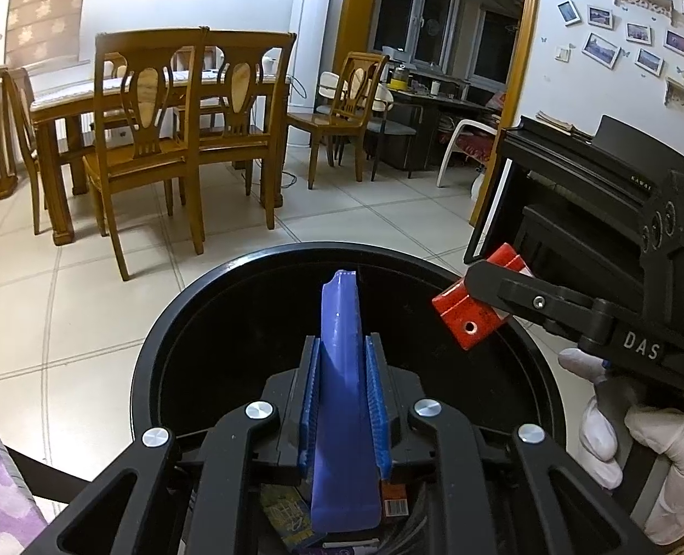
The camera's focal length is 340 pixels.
how far away is the spot at pixel (272,126) from the camera in this shot
In millimetres, please. Roughly is fine. Tell me briefly. -> Roughly 1474 millimeters.
What's the distance from my viewpoint to the flat blue wrapper at (342,368) in millimetres? Roughly is fine. Tell me briefly. -> 115 millimeters from the camera.
If I drew a straight line from the flat blue wrapper at (342,368) to the printed packet at (288,513), how long would it be in millimetres? Roughly is fine. Tell me briefly. -> Best guess: 299 millimeters.
Give me the range from the camera to the bin at (156,335). In millimetres, please. Roughly is fine. Tell me briefly. -> It's about 181 millimeters away.
Which of these two is further from the camera: the printed packet at (288,513), the spot at pixel (108,87)? Tell me briefly. -> It would be the spot at pixel (108,87).
Give me the range from the camera to the spot at pixel (201,365). In millimetres, please. Roughly is fine. Tell me briefly. -> The depth is 214 millimeters.
